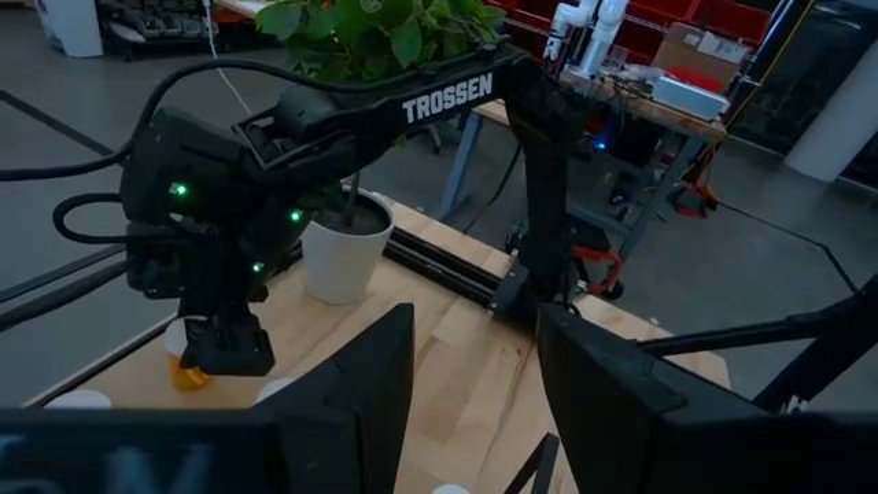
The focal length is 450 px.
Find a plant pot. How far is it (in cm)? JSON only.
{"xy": [339, 253], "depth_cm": 59.4}
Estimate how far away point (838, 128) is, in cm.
504.6
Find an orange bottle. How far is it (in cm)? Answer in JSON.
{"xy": [190, 379], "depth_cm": 43.6}
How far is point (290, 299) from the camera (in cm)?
64.6
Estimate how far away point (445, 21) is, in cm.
39.7
